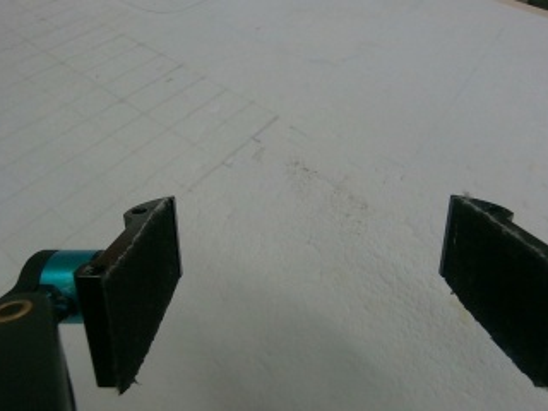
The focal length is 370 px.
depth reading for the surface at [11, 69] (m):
0.23
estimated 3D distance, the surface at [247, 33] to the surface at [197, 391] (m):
0.24
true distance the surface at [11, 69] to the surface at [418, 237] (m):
0.25
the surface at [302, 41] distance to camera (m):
0.27
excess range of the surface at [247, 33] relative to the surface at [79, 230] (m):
0.11
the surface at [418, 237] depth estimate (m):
0.17
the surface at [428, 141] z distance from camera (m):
0.21
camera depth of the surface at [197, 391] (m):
0.12
